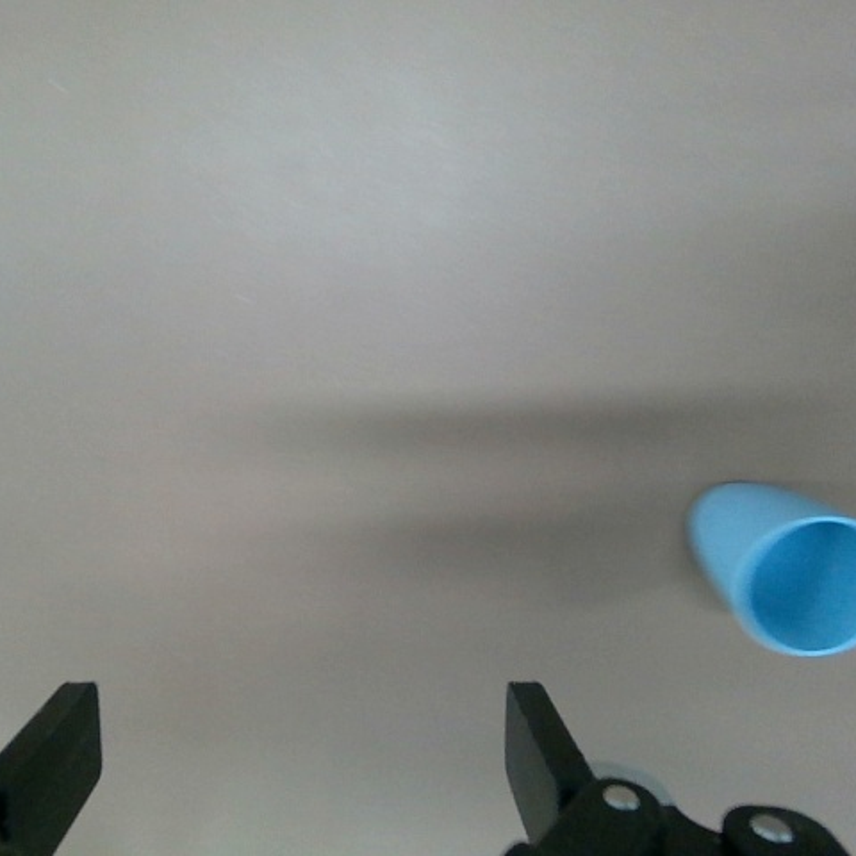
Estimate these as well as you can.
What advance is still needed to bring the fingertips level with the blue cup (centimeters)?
24.0 centimeters

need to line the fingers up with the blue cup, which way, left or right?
right

